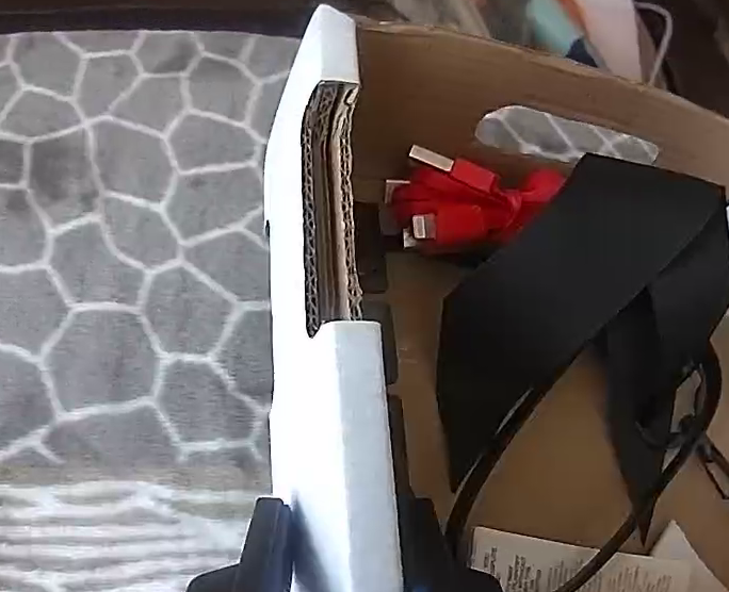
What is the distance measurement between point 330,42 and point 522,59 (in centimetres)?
5.8

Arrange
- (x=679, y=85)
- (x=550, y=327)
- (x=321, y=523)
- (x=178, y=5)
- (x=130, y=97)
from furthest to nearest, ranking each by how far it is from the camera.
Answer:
(x=679, y=85) > (x=178, y=5) > (x=130, y=97) > (x=550, y=327) > (x=321, y=523)

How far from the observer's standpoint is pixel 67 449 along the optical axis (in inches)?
6.81

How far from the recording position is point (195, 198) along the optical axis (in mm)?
225

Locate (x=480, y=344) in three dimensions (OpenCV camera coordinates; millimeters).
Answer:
(30, 12, 168)

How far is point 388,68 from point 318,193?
0.054 m

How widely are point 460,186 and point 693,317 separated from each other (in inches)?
2.95

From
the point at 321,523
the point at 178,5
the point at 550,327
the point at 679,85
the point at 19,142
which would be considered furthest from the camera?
the point at 679,85

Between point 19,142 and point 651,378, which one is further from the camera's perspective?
point 19,142

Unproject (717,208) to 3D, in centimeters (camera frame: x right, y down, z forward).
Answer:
(9.5, -2.5, 15.8)

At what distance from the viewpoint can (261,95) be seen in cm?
25.6

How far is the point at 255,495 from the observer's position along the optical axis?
18.2cm

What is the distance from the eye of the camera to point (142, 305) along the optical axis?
0.659 ft

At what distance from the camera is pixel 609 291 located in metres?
0.161

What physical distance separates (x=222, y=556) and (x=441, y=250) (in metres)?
0.105

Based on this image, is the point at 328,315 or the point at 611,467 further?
the point at 611,467

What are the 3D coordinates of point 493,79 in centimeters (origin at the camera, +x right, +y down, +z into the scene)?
(3.4, -5.8, 16.7)

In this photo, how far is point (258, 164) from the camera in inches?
9.40

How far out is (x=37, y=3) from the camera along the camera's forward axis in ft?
1.647

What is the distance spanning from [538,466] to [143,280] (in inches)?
5.29

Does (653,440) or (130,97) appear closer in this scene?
(653,440)

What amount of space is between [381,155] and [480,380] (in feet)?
0.225

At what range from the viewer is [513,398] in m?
0.167
